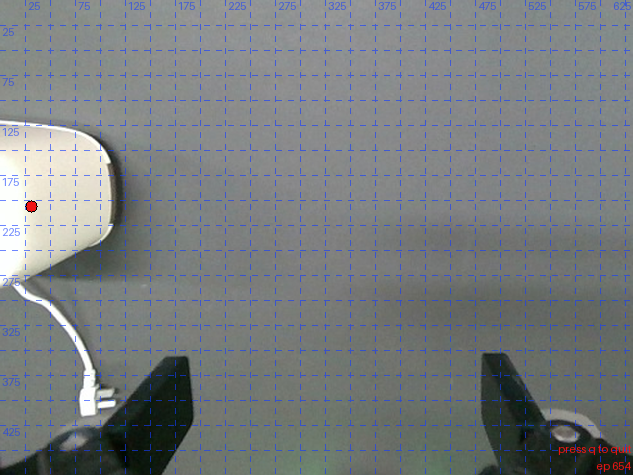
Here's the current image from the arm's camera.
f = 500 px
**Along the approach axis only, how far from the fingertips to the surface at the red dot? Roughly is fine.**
Approx. 0.26 m

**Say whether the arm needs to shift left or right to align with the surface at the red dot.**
Left

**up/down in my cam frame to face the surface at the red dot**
Up

